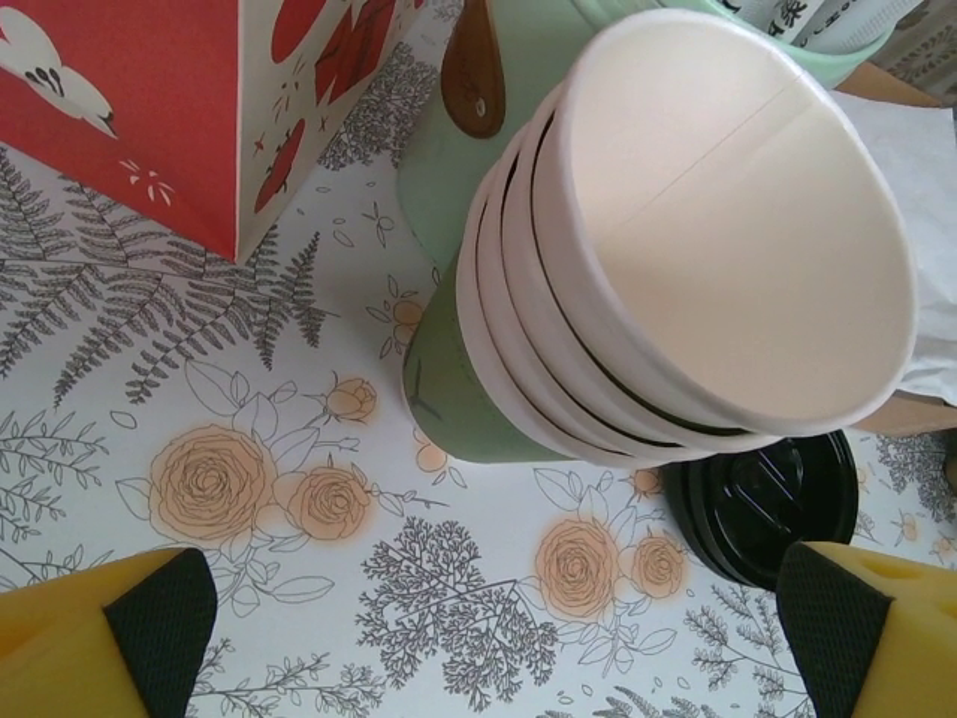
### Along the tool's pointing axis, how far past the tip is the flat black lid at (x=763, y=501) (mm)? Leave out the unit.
141

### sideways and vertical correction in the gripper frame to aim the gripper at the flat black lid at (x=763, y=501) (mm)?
126 right / 102 down

